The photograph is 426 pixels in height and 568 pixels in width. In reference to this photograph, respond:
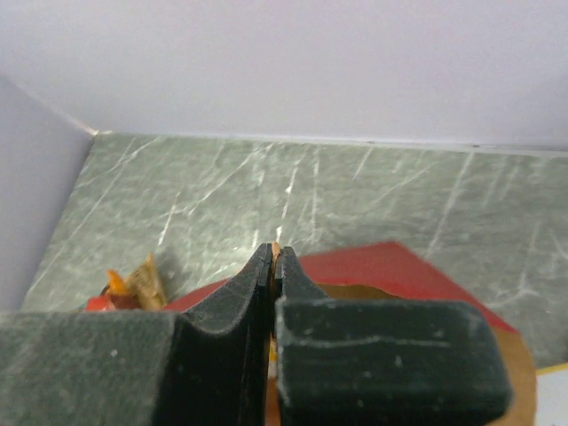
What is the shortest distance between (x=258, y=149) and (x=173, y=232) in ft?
0.711

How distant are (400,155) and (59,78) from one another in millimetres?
614

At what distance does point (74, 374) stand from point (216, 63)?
51.1 centimetres

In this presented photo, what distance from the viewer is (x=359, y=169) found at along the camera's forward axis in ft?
1.862

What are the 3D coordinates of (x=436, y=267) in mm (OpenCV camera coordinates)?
(201, 79, 480)

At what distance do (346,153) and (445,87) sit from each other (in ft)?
0.634

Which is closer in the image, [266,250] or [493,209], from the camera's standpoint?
[266,250]

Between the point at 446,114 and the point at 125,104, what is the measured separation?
564mm

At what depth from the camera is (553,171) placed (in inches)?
18.83

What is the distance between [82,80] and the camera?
23.95 inches

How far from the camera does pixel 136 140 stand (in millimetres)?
751

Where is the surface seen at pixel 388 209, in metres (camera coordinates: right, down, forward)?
(0.148, -0.001, 0.530)

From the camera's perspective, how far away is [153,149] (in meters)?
0.725

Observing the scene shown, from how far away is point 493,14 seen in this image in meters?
0.322

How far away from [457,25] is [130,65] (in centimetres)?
45.6

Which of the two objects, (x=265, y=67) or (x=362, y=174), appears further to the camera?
(x=362, y=174)

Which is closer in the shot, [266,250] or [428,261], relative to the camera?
[266,250]

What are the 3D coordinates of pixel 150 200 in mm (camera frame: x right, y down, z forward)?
(-274, -20, 680)

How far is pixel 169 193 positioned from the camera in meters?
0.672

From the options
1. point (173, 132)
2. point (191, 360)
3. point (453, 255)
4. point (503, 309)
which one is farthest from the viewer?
point (173, 132)

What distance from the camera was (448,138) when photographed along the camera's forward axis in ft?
1.744

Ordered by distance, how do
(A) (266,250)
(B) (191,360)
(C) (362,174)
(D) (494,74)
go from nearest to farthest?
(B) (191,360)
(A) (266,250)
(D) (494,74)
(C) (362,174)

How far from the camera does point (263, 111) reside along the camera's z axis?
57.7cm
